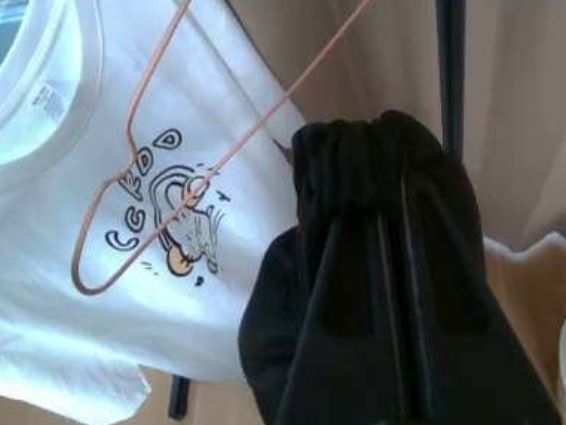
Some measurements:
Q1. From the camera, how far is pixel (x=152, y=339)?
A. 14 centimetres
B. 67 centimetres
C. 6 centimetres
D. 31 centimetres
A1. B. 67 centimetres

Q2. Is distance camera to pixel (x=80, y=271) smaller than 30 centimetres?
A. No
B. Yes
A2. A. No

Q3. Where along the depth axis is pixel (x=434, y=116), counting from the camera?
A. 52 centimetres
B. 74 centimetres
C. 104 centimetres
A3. B. 74 centimetres

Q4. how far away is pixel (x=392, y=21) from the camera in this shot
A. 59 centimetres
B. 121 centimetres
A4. A. 59 centimetres

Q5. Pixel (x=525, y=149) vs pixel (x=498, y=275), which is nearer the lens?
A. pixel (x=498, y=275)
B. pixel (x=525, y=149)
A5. B. pixel (x=525, y=149)

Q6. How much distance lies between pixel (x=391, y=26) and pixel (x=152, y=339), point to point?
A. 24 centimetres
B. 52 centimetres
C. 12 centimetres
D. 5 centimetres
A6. B. 52 centimetres

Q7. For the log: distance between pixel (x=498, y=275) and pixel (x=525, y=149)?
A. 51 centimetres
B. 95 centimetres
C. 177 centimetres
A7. A. 51 centimetres

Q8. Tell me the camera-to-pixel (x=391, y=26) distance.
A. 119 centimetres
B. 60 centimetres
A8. B. 60 centimetres

